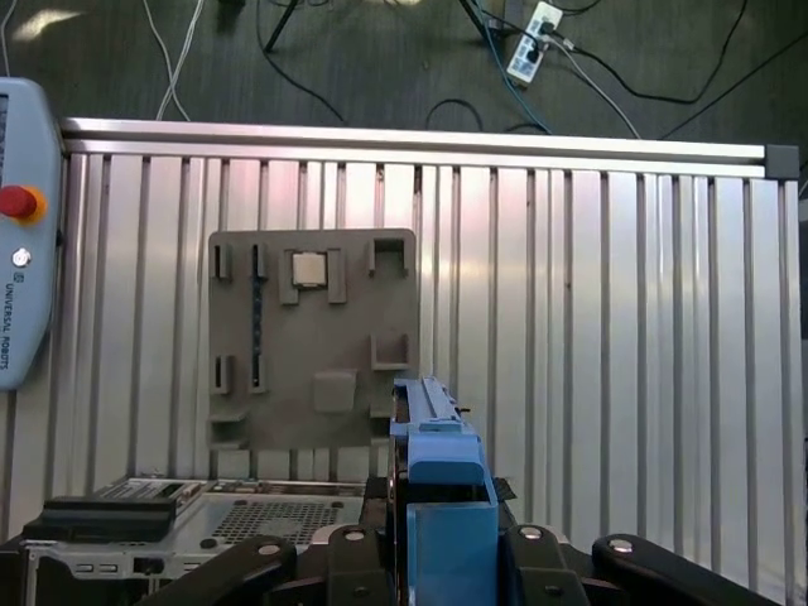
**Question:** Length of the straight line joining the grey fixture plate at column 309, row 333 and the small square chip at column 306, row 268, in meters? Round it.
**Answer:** 0.07 m

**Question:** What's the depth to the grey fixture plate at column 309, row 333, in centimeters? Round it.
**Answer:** 50 cm

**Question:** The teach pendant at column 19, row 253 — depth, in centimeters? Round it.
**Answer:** 46 cm

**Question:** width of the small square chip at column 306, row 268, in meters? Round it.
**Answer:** 0.03 m

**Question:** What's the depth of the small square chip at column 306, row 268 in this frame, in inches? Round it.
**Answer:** 19 in

